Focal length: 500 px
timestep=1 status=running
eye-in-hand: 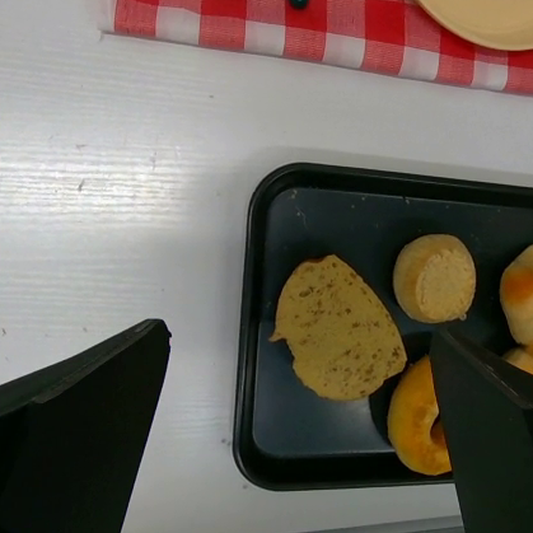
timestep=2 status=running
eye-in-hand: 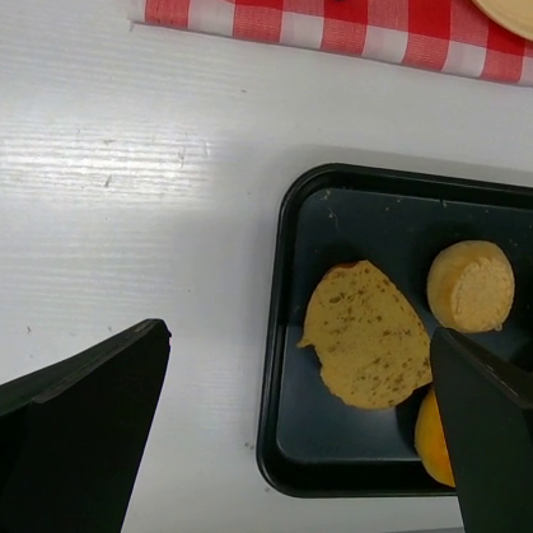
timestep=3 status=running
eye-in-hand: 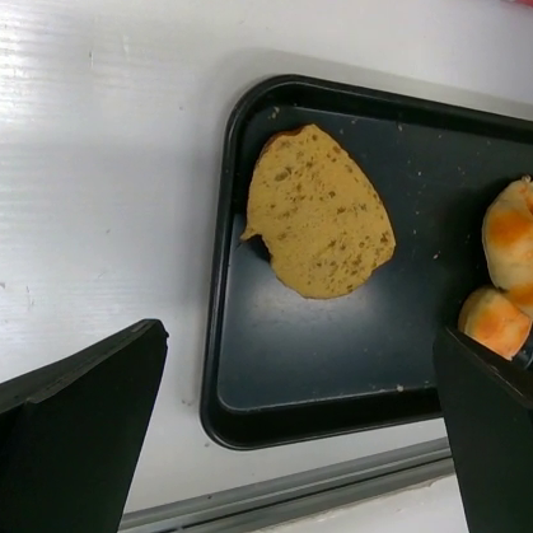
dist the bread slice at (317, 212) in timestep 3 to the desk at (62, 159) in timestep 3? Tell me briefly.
Estimated: 5.4 inches.
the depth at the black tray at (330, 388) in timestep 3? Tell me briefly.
About 15.0 inches from the camera.
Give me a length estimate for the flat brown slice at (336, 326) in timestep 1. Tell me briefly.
Roughly 4.3 inches at its longest.
